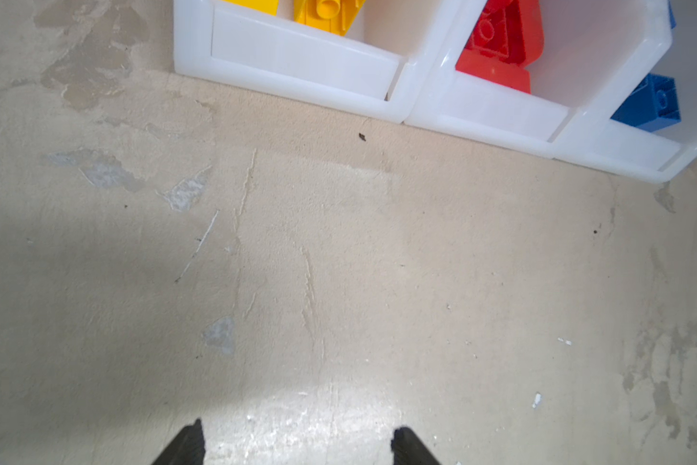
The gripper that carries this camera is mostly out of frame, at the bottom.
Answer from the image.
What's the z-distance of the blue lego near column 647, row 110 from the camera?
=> 222mm
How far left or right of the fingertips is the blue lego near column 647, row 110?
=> 240mm to the right
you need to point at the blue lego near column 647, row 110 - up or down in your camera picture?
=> up
